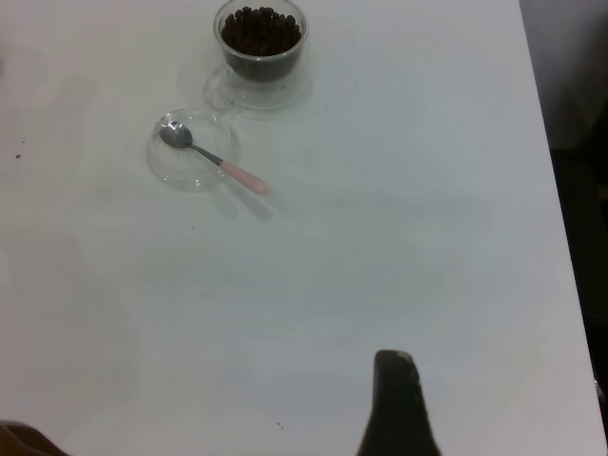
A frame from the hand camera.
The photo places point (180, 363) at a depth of 45 cm.
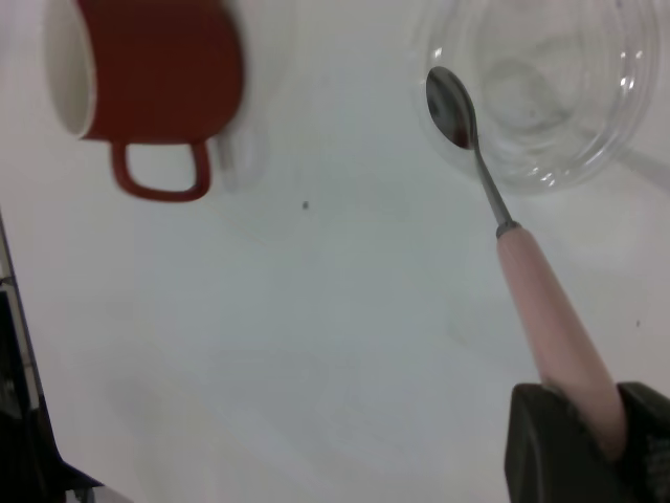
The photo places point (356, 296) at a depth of 33 cm.
